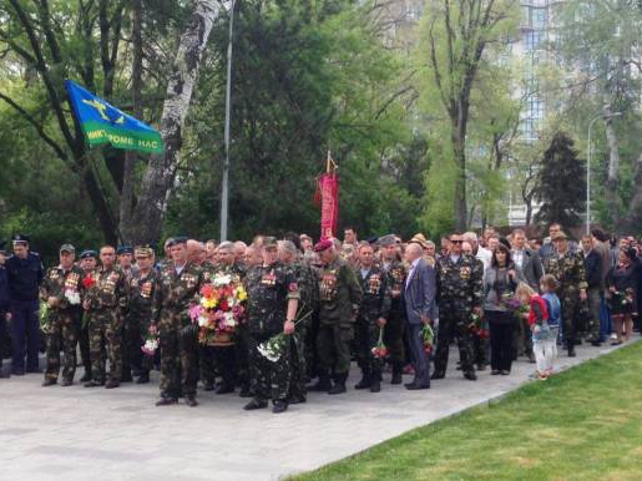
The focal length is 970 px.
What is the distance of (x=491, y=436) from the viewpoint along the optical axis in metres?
8.83

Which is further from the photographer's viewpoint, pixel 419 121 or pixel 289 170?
pixel 419 121

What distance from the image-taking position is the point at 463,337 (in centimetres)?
1244

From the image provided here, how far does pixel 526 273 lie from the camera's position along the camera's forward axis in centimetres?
1447

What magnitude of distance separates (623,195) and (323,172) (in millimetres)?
38432

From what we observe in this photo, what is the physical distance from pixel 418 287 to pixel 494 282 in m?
1.42

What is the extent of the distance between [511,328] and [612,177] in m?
36.5

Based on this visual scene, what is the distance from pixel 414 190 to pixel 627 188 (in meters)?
19.0

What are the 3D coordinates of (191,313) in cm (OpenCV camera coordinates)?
(-142, 80, 1056)

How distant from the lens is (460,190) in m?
39.7

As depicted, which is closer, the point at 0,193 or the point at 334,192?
the point at 334,192

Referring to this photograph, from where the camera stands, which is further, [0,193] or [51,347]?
[0,193]

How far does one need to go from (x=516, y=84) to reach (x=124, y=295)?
55.0 m

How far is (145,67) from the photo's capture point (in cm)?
2229

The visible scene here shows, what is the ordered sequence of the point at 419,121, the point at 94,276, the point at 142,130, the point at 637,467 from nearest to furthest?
1. the point at 637,467
2. the point at 94,276
3. the point at 142,130
4. the point at 419,121

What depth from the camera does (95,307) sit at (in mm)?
12033

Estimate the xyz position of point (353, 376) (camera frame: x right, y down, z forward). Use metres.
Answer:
(0.44, 1.86, 13.14)

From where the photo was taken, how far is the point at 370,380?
1188cm

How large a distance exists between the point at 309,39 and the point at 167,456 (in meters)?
19.1

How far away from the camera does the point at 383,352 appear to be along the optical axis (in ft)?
38.6

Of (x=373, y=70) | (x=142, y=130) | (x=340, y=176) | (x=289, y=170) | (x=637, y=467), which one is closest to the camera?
(x=637, y=467)

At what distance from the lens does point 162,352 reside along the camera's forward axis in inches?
431

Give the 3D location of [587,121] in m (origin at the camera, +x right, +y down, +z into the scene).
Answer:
(12.90, -5.76, 47.02)
